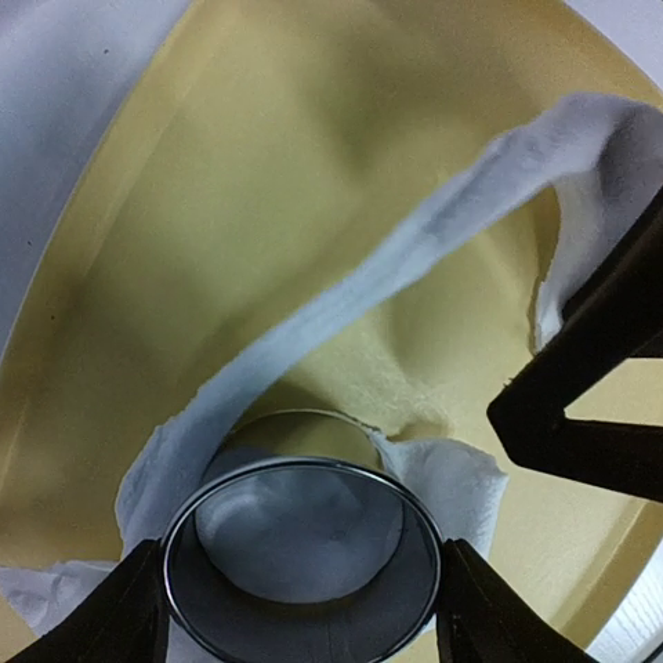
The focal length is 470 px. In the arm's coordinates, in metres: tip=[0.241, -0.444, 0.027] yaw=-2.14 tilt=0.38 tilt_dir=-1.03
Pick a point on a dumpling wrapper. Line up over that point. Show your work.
Dumpling wrapper: at (293, 532)
Spot straight below the gripper: (299, 525)
Offset right in the picture ≈ -0.001 m
Offset up in the picture ≈ -0.002 m
Picture right, in the arm's axes = (cos(yaw), sin(yaw)) = (cos(-2.14), sin(-2.14)) = (-0.539, -0.842)
Picture up, in the arm's axes = (-sin(yaw), cos(yaw)) = (0.842, -0.539)
Move = offset right * picture right + offset up * picture up = -0.001 * (-0.539, -0.842) + (-0.002) * (0.842, -0.539) = (-0.001, 0.002) m
Goal = tip + move = (0.241, -0.444) + (-0.001, 0.002) = (0.240, -0.442) m
Distance to move = sqrt((-0.001)^2 + 0.002^2) = 0.002 m
Lined up before moving (within 0.02 m)? 0.002 < 0.02, so yes
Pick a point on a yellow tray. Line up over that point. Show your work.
Yellow tray: at (250, 154)
Spot straight below the gripper: (299, 525)
Offset right in the picture ≈ -0.009 m
Offset up in the picture ≈ 0.092 m
Picture right, in the arm's axes = (cos(yaw), sin(yaw)) = (cos(-2.14), sin(-2.14)) = (-0.539, -0.842)
Picture up, in the arm's axes = (-sin(yaw), cos(yaw)) = (0.842, -0.539)
Move = offset right * picture right + offset up * picture up = -0.009 * (-0.539, -0.842) + 0.092 * (0.842, -0.539) = (0.082, -0.042) m
Goal = tip + move = (0.241, -0.444) + (0.082, -0.042) = (0.323, -0.486) m
Distance to move = sqrt(0.082^2 + (-0.042)^2) = 0.092 m
Lined up before moving (within 0.02 m)? 0.092 >= 0.02, so no
